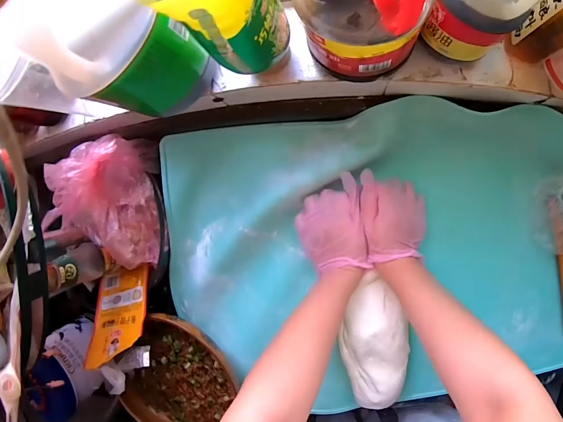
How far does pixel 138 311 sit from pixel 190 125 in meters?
0.273

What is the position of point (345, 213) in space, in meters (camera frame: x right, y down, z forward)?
(0.081, 0.004, 0.443)

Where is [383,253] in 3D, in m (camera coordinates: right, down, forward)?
(0.128, 0.053, 0.424)

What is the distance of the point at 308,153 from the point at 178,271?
270mm

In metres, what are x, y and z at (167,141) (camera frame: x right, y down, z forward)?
(-0.177, -0.108, 0.515)

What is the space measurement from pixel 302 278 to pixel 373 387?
0.193 metres

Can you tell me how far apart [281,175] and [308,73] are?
0.144 metres

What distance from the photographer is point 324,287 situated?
410mm

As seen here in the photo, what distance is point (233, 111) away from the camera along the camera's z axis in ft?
1.545

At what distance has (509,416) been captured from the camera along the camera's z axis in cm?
22.4

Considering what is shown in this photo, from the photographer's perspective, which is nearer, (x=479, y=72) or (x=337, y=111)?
(x=479, y=72)

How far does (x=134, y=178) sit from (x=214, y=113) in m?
0.142

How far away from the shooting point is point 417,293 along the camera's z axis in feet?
1.205

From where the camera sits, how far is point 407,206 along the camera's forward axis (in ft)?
1.436

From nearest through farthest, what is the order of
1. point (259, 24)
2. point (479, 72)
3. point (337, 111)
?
1. point (259, 24)
2. point (479, 72)
3. point (337, 111)

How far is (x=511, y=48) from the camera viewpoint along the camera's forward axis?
324 mm

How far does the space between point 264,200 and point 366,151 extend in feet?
0.484

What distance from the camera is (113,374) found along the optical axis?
0.387m

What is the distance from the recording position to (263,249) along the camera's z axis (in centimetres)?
51.7

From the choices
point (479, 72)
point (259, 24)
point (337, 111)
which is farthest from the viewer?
point (337, 111)

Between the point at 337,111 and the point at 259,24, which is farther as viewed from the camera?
the point at 337,111

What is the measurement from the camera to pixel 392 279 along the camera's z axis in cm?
41.7
